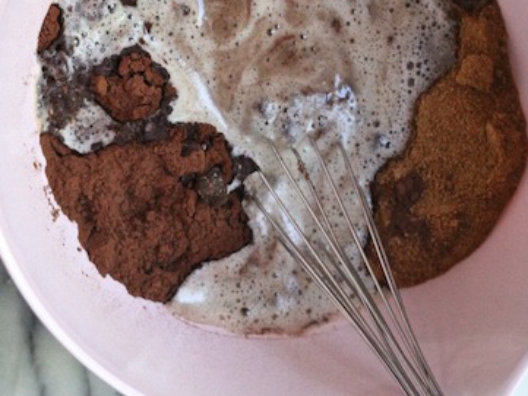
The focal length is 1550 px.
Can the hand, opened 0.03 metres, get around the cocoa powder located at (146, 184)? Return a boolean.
False
